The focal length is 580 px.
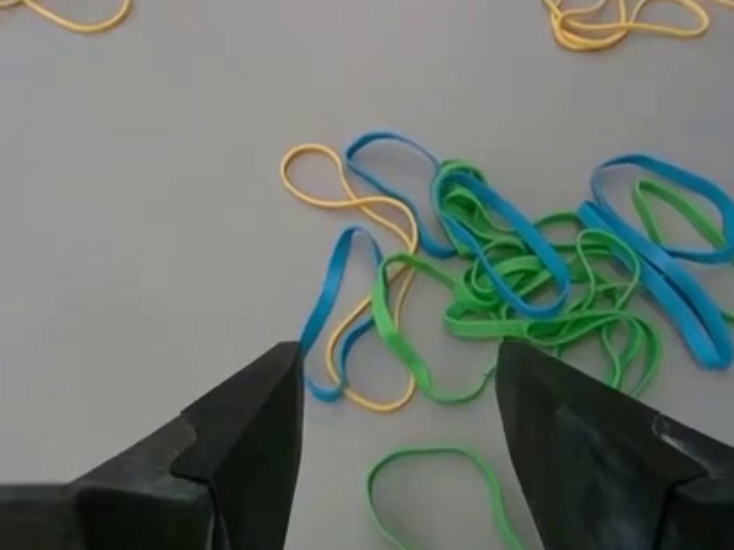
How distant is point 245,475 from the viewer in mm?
69

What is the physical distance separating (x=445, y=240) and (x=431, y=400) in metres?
0.072

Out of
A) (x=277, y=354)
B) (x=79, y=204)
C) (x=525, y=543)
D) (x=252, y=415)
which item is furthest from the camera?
(x=79, y=204)

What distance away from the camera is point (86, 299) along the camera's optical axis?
0.244 m

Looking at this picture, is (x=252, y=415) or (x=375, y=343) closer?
(x=252, y=415)

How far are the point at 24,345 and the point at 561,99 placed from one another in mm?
274

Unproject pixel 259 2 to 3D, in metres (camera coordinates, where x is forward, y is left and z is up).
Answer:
(0.326, 0.062, 0.156)

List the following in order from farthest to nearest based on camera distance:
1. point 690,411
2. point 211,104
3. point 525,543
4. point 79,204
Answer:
point 211,104, point 79,204, point 690,411, point 525,543

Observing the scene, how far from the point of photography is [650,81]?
0.297 m

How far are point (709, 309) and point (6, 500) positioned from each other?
0.250 metres

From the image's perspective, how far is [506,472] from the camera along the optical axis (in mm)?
212

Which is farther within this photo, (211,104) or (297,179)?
(211,104)

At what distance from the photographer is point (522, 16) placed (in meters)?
0.319

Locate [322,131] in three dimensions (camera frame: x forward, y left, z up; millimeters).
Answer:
(284, 22, 71)

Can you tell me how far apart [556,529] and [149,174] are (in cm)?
24.6

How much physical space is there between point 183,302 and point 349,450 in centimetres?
9.3

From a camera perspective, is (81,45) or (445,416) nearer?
(445,416)

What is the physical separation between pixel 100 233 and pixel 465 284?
0.165m

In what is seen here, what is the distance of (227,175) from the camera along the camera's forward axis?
0.894ft

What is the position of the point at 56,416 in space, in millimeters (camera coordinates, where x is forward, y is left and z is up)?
(222, 122, -56)

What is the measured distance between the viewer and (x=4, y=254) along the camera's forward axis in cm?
25.4

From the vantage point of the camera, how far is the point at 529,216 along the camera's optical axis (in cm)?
26.1

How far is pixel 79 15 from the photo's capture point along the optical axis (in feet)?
1.063
